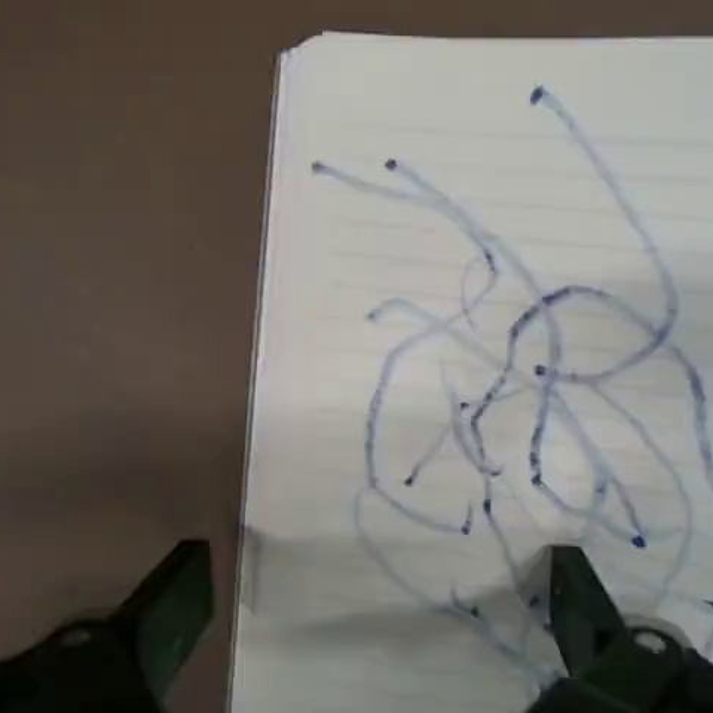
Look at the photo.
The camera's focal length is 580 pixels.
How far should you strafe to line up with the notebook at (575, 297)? About 0.047 meters to the right, I think.
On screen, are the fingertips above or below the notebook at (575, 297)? In the picture, the fingertips are below the notebook at (575, 297).
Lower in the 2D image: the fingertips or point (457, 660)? In the 2D image, point (457, 660) appears lower than the fingertips.
